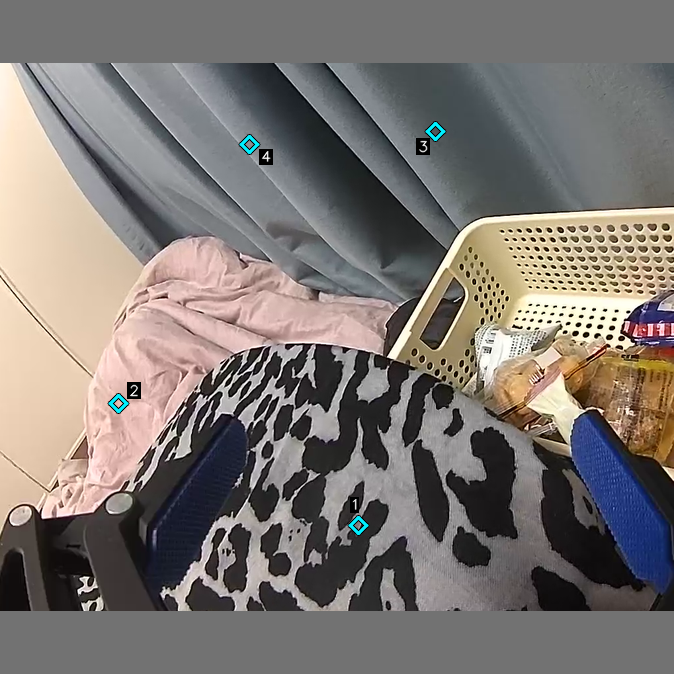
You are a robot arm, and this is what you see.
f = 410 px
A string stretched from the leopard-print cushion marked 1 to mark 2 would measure 80.5 cm.
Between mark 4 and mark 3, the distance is 19.9 cm.
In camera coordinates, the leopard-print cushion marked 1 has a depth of 18.9 cm.
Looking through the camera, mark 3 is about 33.1 cm away.
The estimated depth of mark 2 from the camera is 81.5 cm.
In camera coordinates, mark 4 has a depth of 39.9 cm.
